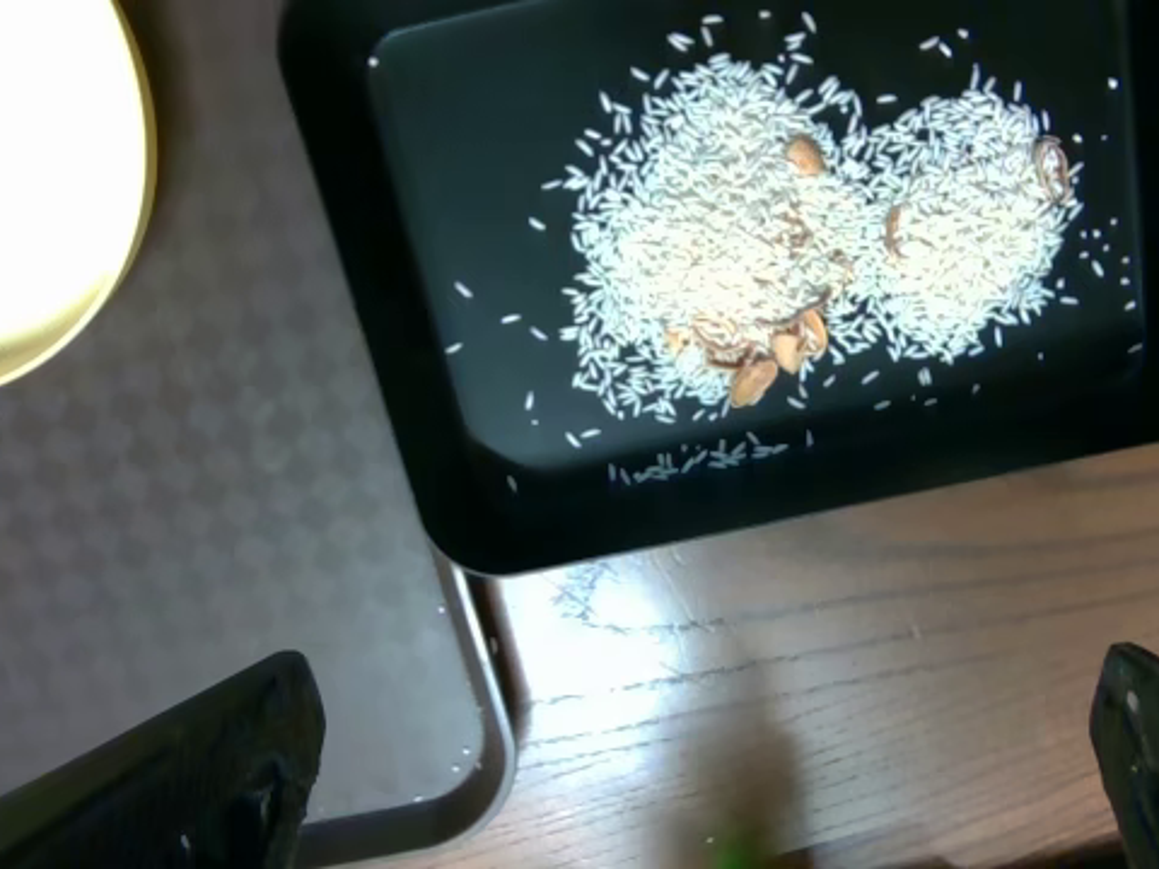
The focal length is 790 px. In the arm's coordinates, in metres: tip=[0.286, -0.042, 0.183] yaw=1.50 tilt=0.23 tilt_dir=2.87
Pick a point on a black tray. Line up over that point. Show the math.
Black tray: pixel (443, 88)
Going straight down, the gripper lands at: (668, 416)
Gap right in the image ≈ -0.074 m
Gap up in the image ≈ 0.110 m
Image right, in the arm's axes = (cos(yaw), sin(yaw)) = (cos(1.50), sin(1.50)) = (0.071, 0.997)
Image up, in the arm's axes = (-sin(yaw), cos(yaw)) = (-0.997, 0.071)
Move = gap right × image right + gap up × image up = -0.074 × (0.071, 0.997) + 0.110 × (-0.997, 0.071) = (-0.115, -0.066) m
Goal = tip + move = (0.286, -0.042) + (-0.115, -0.066) = (0.171, -0.108) m
Distance to move = √((-0.115)² + (-0.066)²) = 0.133 m
Lined up to begin with (within 0.02 m)? 0.133 ≥ 0.02, so no
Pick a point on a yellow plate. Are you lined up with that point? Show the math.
Yellow plate: pixel (39, 143)
Going straight down, the gripper lands at: (668, 416)
Gap right in the image ≈ -0.205 m
Gap up in the image ≈ 0.091 m
Image right, in the arm's axes = (cos(yaw), sin(yaw)) = (cos(1.50), sin(1.50)) = (0.071, 0.997)
Image up, in the arm's axes = (-sin(yaw), cos(yaw)) = (-0.997, 0.071)
Move = gap right × image right + gap up × image up = -0.205 × (0.071, 0.997) + 0.091 × (-0.997, 0.071) = (-0.105, -0.198) m
Goal = tip + move = (0.286, -0.042) + (-0.105, -0.198) = (0.181, -0.240) m
Distance to move = √((-0.105)² + (-0.198)²) = 0.224 m
Lined up (within 0.02 m)? 0.224 ≥ 0.02, so no
